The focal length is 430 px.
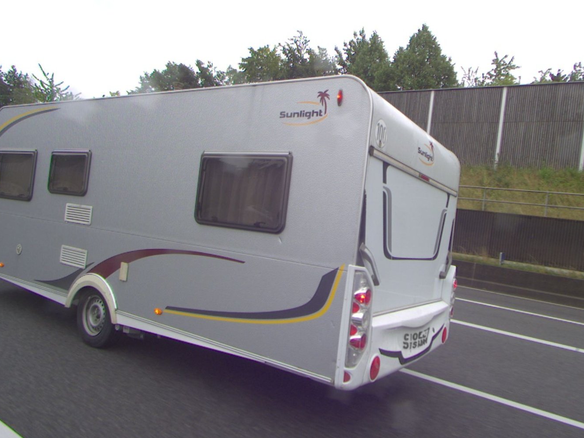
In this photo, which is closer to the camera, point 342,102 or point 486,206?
point 486,206

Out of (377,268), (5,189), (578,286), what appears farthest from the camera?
(578,286)

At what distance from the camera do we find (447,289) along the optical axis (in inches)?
96.0

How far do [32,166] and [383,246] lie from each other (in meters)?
4.46

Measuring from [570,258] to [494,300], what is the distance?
51.6 ft

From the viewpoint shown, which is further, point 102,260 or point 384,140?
point 102,260

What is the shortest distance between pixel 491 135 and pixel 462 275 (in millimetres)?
783

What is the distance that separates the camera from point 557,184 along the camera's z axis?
1826cm

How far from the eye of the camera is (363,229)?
2.89 meters

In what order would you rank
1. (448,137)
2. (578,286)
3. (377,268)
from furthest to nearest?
(578,286), (377,268), (448,137)

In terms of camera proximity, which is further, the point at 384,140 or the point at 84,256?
the point at 84,256

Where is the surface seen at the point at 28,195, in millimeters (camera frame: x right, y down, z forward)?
(-2985, -251, 5374)

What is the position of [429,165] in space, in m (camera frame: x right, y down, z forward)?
(0.83, -0.31, 2.54)

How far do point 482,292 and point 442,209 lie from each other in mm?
512

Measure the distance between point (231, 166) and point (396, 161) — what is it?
143 centimetres

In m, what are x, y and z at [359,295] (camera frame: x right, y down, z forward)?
(0.44, 0.47, 2.76)

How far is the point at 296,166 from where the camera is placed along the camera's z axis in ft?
10.4

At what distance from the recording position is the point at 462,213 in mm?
2424

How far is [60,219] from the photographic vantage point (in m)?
4.96

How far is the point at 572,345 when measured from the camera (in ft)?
23.6

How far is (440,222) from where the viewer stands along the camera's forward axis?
2499 mm

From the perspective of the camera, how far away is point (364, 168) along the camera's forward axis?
2.91 metres

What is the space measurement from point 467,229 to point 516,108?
3.21 feet
